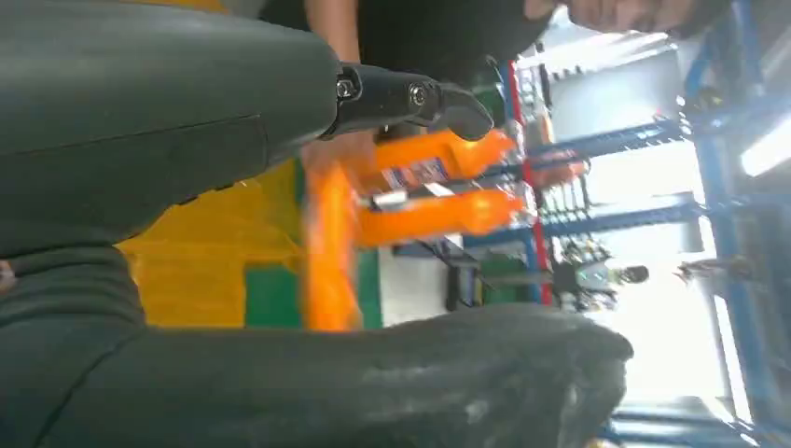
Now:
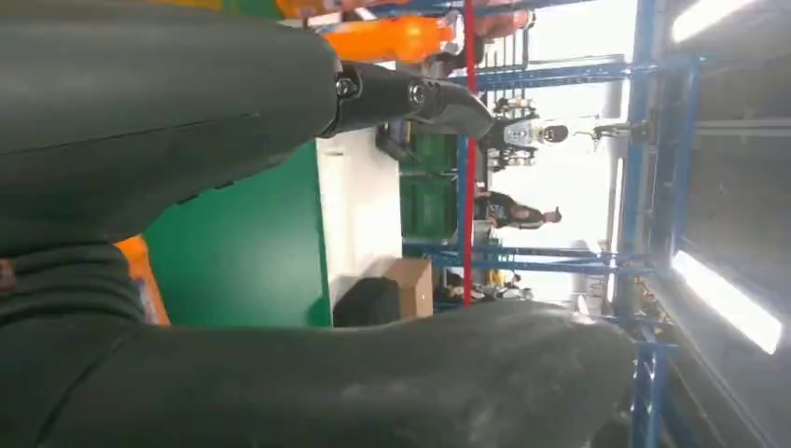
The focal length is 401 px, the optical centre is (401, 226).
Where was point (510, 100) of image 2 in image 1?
[578, 243]
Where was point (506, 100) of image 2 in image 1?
[573, 243]
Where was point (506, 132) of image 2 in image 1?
[579, 274]
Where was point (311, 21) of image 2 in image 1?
[377, 200]
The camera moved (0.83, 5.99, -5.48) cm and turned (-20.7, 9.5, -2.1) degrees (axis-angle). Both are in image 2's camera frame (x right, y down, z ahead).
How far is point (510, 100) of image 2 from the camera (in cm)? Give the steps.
Match in image 1: (578, 243)
Lens distortion: small
Without the rotation = (578, 243) rotated by (20.7, -9.5, 2.1) degrees = (511, 102)
Parallax in y = 102 - 100 = 2 px, too small to triangulate
Depth by eye ≈ 385.1 cm
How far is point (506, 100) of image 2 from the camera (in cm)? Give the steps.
Match in image 1: (573, 243)
Lens distortion: small
Without the rotation = (573, 243) rotated by (20.7, -9.5, 2.1) degrees = (506, 102)
Parallax in y = 102 - 100 = 2 px, too small to triangulate
Depth by eye ≈ 384.7 cm
